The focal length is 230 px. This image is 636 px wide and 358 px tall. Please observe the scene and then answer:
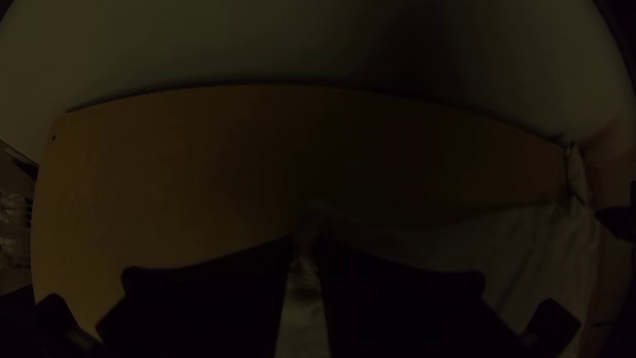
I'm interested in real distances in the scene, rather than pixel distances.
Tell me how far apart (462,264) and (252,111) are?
17.5 cm

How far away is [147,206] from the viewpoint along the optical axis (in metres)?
0.12

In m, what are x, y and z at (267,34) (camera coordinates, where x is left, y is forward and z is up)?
(0.023, 0.124, 0.094)

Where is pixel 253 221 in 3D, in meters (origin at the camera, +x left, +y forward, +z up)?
(0.027, 0.122, -0.022)

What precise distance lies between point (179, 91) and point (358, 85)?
0.14m

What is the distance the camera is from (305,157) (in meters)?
0.13

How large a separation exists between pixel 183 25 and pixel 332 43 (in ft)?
0.33

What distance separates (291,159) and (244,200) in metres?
0.04

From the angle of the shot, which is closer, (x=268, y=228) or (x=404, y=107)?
(x=268, y=228)

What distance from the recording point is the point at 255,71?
0.15 meters

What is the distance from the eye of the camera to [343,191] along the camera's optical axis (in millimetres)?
130

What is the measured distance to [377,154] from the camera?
13.8 centimetres

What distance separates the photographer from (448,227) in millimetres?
128

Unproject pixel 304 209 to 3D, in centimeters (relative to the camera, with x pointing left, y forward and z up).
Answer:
(0.0, 12.6, -1.5)

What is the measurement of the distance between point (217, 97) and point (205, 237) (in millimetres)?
92

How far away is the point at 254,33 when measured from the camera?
12.2 cm

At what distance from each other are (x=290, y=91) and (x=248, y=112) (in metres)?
0.03

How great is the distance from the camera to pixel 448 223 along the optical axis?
5.08 inches

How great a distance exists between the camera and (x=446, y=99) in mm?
167
